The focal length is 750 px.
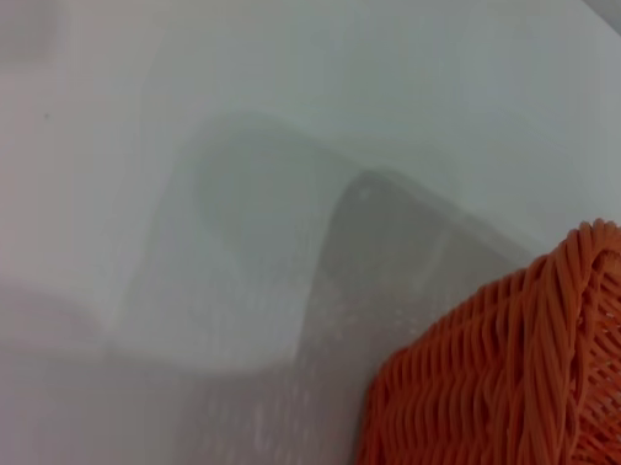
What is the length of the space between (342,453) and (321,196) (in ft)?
0.30

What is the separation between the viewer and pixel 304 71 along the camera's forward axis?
27.9cm

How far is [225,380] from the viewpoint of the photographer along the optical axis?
23.5cm

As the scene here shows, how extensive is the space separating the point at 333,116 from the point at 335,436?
0.12 meters

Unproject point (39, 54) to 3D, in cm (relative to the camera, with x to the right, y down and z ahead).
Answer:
(-7.6, -5.0, 21.5)

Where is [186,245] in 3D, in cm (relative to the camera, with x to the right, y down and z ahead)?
(-3.9, 0.4, 23.4)

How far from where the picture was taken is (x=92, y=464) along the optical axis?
0.21m

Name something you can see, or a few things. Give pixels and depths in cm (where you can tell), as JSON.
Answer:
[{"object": "basket", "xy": [552, 405]}, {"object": "table", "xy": [183, 123], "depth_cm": 24.3}]

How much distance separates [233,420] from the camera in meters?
0.23

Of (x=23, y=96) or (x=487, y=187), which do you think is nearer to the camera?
(x=23, y=96)

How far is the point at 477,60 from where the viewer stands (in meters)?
0.34

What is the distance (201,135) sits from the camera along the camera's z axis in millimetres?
246

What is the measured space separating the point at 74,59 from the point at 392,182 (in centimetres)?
13.0

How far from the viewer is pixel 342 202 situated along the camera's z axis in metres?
0.28

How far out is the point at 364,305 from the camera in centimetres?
27.8

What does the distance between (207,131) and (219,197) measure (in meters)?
0.02

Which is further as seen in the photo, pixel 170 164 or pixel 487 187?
pixel 487 187

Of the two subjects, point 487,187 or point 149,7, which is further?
point 487,187
